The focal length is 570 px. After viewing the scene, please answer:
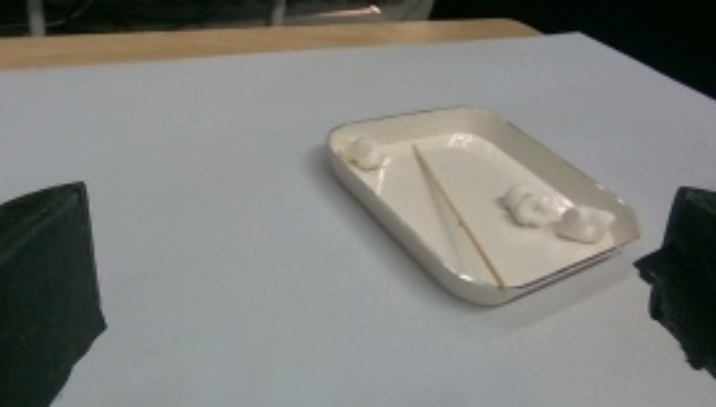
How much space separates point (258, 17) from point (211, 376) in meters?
2.11

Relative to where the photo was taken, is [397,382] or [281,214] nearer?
[397,382]

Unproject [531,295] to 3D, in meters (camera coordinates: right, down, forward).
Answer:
(0.087, 0.046, 0.295)

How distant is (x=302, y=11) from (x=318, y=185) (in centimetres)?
222.8

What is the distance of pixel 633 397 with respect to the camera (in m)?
0.26

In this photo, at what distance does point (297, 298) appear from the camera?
258mm

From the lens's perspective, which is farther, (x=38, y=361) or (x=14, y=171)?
(x=14, y=171)

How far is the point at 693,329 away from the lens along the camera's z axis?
8.1 cm

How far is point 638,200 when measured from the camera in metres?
0.40

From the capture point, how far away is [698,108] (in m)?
0.57

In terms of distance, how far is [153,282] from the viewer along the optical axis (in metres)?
0.25

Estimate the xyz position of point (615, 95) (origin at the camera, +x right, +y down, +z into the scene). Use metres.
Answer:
(0.241, -0.102, 0.548)

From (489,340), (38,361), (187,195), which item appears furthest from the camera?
(187,195)

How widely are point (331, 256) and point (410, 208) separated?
65 millimetres

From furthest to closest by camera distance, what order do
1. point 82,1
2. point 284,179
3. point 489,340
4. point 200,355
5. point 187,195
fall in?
point 82,1 > point 284,179 > point 187,195 > point 489,340 > point 200,355

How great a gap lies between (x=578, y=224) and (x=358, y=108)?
171 millimetres

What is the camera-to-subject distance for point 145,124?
0.34m

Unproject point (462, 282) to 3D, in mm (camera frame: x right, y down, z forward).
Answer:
(48, 36, 267)

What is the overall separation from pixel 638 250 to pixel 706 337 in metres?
0.29

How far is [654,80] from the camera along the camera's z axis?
610 millimetres

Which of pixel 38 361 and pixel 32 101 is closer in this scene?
pixel 38 361

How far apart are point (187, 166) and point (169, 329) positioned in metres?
0.12

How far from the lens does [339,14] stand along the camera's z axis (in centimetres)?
247.0
